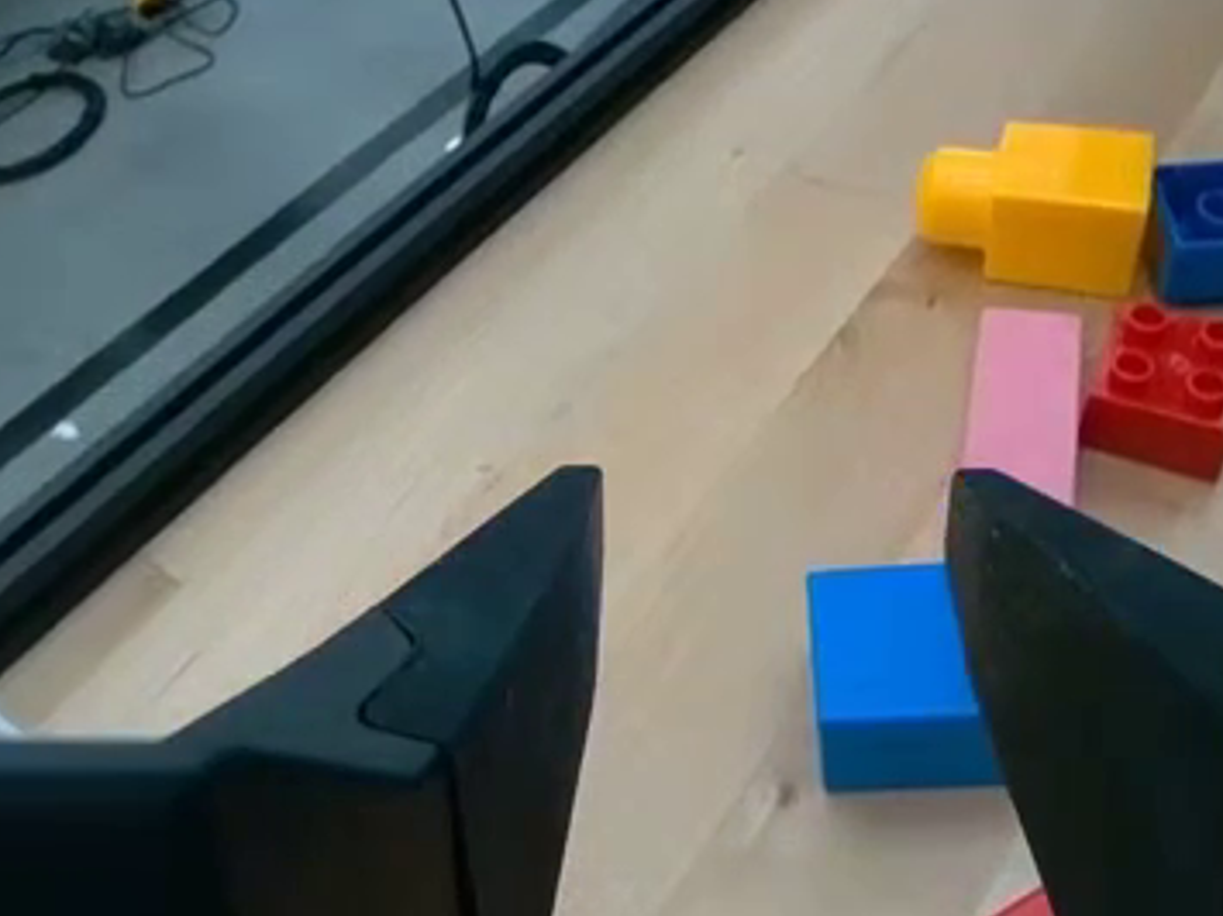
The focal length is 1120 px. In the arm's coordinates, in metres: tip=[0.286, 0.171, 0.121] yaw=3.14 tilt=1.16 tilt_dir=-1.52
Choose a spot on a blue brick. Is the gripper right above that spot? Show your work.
Blue brick: at (887, 676)
Spot straight below the gripper: below the picture
Error right in the picture ~ 0.017 m
Error up in the picture ~ 0.037 m
Picture right, in the arm's axes = (cos(yaw), sin(yaw)) = (cos(3.14), sin(3.14)) = (-1.000, 0.002)
Picture up, in the arm's axes = (-sin(yaw), cos(yaw)) = (-0.002, -1.000)
Move = error right * picture right + error up * picture up = 0.017 * (-1.000, 0.002) + 0.037 * (-0.002, -1.000) = (-0.017, -0.037) m
Target = tip + move = (0.286, 0.171) + (-0.017, -0.037) = (0.269, 0.134) m
Length of the move = sqrt((-0.017)**2 + (-0.037)**2) = 0.041 m
Lined up (within 0.02 m)? 0.041 >= 0.02, so no
